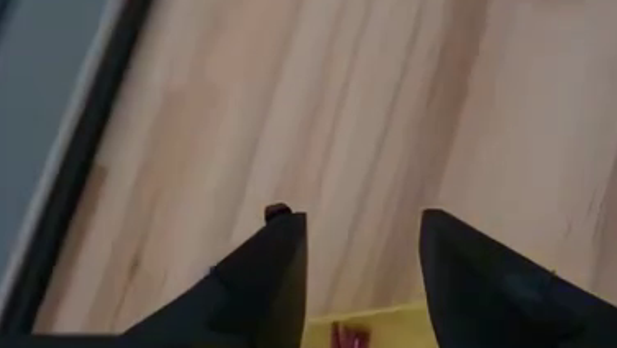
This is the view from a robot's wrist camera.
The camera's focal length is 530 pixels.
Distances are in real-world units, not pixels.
* **point <329, 150> ↔ point <599, 23> distance:** 22.4 cm
* **point <329, 150> distance from viewpoint:** 41.0 cm
* **viewer distance to point <424, 199>:** 38.9 cm
* **viewer distance to point <274, 7>:** 44.1 cm
* **camera proximity point <599, 23> vs point <2, 212>:** point <599, 23>
* **point <25, 15> depth from viewpoint:** 162.1 cm
